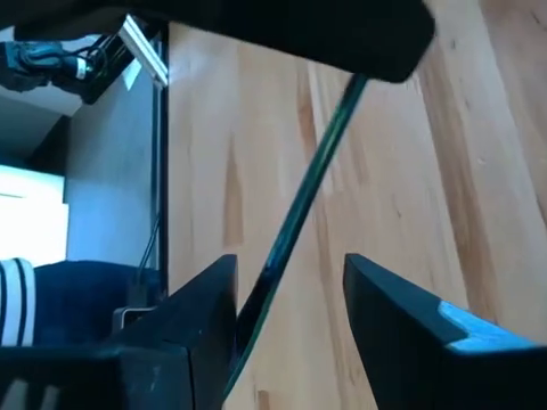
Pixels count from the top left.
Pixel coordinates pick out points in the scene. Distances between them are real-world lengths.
What is the Euclidean distance between the point at (x=296, y=383) and the point at (x=115, y=178)? Answer: 223.6 cm
Quick one: depth of the point at (x=201, y=253)? Answer: 37.7 cm
Depth of the point at (x=210, y=215) from the viewer? Answer: 38.1 cm
Does the point at (x=115, y=178) or the point at (x=26, y=193) sit farther from the camera? Answer: The point at (x=26, y=193)
How long would a straight line from the point at (x=56, y=141) to the point at (x=26, y=193) be? Answer: 63.5 cm
